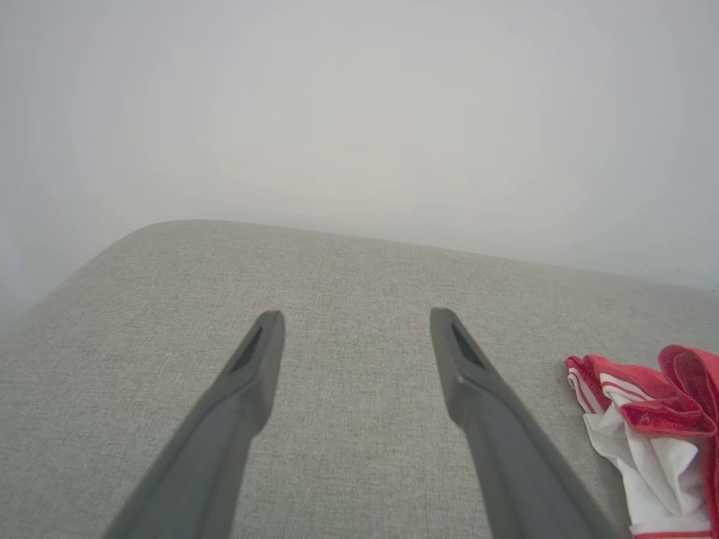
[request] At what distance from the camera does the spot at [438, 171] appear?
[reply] Its depth is about 0.556 m.
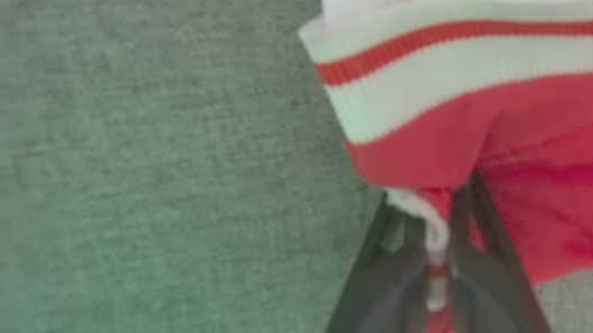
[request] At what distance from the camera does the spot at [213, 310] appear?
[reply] Its depth is about 0.115 m.
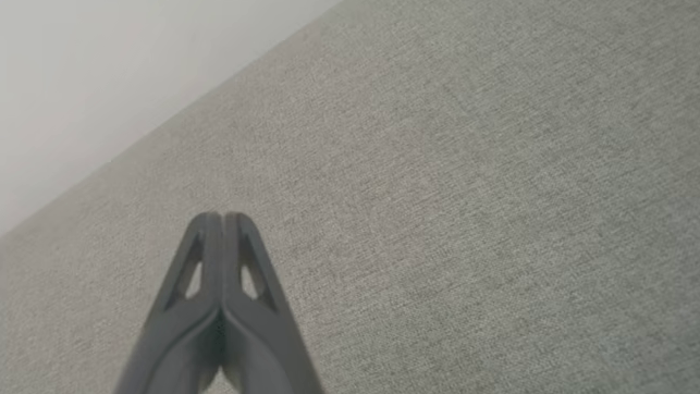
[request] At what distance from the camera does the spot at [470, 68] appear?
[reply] Its depth is about 0.275 m.
